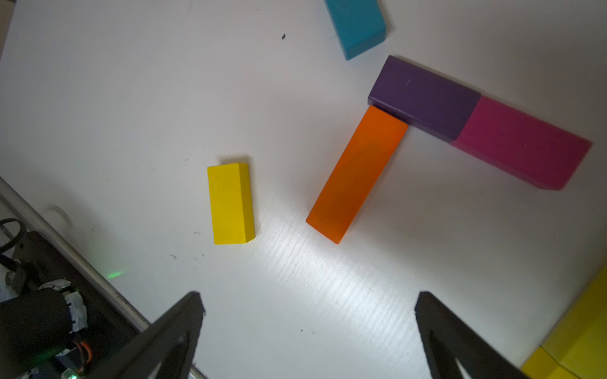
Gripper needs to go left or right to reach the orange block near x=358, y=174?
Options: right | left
right

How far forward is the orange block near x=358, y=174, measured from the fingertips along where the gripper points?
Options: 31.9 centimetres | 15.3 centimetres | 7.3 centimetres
7.3 centimetres

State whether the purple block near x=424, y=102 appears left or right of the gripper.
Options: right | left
right

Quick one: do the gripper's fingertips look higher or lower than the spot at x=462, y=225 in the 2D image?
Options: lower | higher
lower

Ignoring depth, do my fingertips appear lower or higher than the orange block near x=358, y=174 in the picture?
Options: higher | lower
lower

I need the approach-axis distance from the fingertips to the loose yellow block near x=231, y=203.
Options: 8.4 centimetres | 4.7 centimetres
8.4 centimetres

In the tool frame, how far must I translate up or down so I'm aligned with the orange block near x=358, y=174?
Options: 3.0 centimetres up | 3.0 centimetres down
3.0 centimetres up

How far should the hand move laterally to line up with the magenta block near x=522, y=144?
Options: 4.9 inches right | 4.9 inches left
4.9 inches right

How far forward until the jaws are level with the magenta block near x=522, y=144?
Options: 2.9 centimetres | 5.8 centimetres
5.8 centimetres

